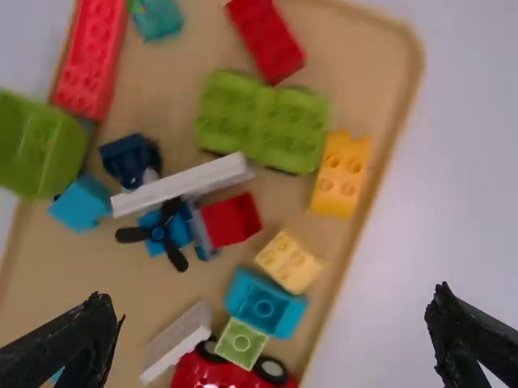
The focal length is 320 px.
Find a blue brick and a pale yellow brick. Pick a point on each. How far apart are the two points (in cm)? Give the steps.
Blue brick: at (266, 303), depth ≈ 24.2 cm
Pale yellow brick: at (289, 260), depth ≈ 24.0 cm
Difference across the image ≈ 3.8 cm
Depth difference = 24.2 − 24.0 = 0.2 cm
Total distance = √(difference across the image² + depth difference²) = √(3.8² + 0.2²) = 3.8 cm
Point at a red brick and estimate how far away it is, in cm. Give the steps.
Pixel: (267, 41)
Edges: (246, 46), (285, 24)
Apparent size = √((285 − 246)² + (46 − 24)²) = 45 px
Physical size ≈ 3.3 cm
Distance from the camera = focal length × physical size ÷ apparent size = 320 × 3.3 ÷ 45 = 23.5 cm
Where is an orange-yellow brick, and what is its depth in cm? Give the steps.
Pixel: (340, 175)
Edges: (330, 215), (352, 137)
Apparent size = √((352 − 330)² + (215 − 137)²) = 81 px
Physical size ≈ 6.1 cm
Distance from the camera = focal length × physical size ÷ apparent size = 320 × 6.1 ÷ 81 = 24.1 cm
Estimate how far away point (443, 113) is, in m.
0.246
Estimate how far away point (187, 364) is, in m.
0.245
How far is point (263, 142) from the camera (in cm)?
23.0
